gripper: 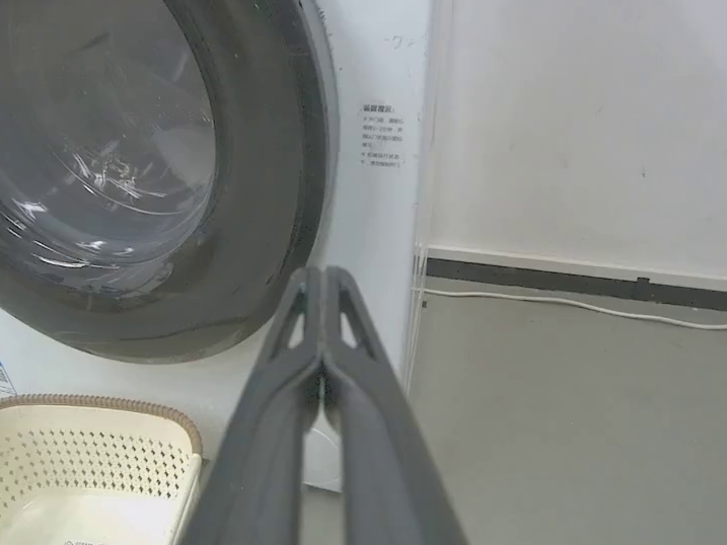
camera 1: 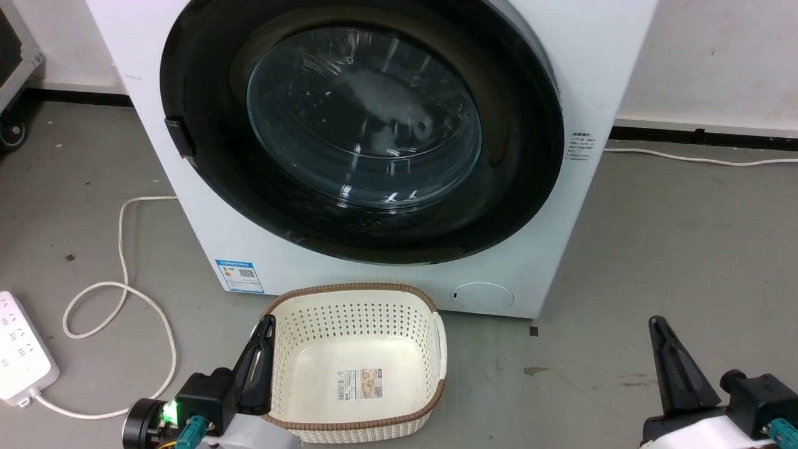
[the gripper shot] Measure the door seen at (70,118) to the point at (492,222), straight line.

72.2 cm

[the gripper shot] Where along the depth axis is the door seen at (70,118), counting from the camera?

46.0 cm

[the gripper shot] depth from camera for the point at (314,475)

60.9 cm

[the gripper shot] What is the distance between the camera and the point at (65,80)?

43.5 cm

